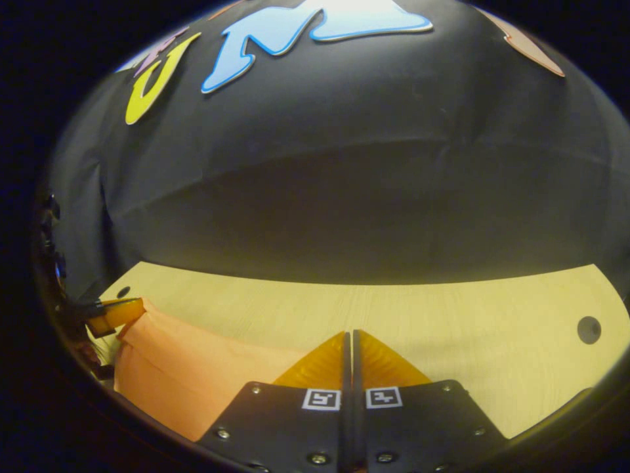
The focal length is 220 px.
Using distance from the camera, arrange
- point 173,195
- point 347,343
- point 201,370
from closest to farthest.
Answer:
point 347,343, point 201,370, point 173,195

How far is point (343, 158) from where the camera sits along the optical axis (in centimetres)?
20.3

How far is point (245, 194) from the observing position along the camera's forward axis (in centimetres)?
26.3

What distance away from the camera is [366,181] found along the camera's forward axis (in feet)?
0.677

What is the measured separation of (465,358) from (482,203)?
0.595 feet

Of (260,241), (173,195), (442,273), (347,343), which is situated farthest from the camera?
(173,195)

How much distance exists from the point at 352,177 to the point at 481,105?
0.570 feet

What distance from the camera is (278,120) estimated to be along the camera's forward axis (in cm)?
20.6

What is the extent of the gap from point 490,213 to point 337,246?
0.188 meters

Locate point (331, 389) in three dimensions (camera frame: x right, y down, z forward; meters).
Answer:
(0.003, 0.075, 0.069)

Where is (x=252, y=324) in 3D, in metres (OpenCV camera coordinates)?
(-0.081, 0.121, 0.232)

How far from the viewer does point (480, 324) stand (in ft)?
0.495

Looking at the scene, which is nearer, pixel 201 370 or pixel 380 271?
pixel 201 370

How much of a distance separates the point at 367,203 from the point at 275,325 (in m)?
0.189

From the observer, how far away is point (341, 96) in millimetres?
172

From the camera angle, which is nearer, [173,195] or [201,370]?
[201,370]

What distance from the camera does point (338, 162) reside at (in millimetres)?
207

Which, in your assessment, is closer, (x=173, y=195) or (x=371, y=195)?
(x=371, y=195)

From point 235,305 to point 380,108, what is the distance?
0.326 metres

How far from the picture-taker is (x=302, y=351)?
183 millimetres

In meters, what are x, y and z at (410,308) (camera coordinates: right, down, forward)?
(0.105, 0.093, 0.207)

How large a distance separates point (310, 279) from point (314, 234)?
8.0 cm

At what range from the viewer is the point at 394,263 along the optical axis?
0.239 metres
